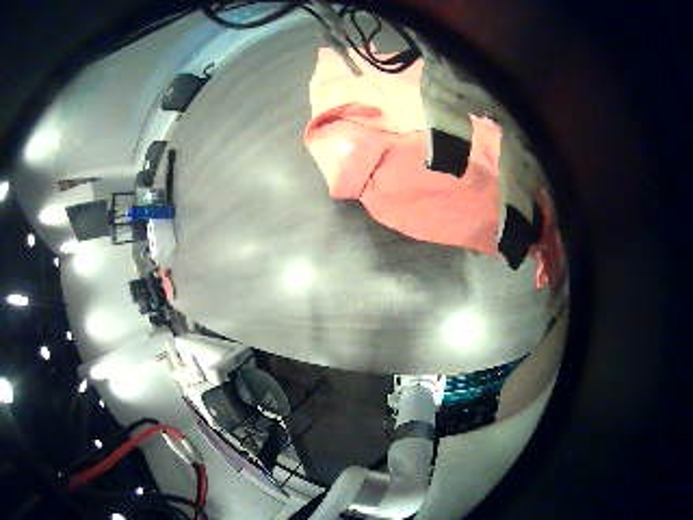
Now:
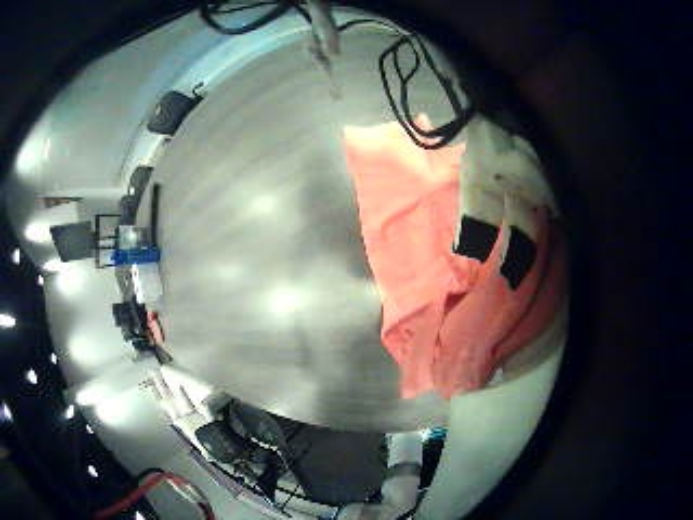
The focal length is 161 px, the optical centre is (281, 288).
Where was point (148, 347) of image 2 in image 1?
[164, 322]
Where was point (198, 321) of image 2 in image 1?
[206, 263]
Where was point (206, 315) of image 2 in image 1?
[214, 253]
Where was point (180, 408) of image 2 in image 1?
[191, 377]
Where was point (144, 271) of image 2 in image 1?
[159, 227]
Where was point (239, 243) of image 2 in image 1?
[245, 176]
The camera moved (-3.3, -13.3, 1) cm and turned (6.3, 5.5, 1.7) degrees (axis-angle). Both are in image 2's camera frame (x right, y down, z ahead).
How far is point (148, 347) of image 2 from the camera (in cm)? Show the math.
Match in image 1: (164, 322)
Lens distortion: too large to triangulate
Estimated depth: about 327.1 cm
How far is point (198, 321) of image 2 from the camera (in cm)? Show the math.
Match in image 1: (206, 263)
Lens distortion: too large to triangulate
Estimated depth: about 50.4 cm
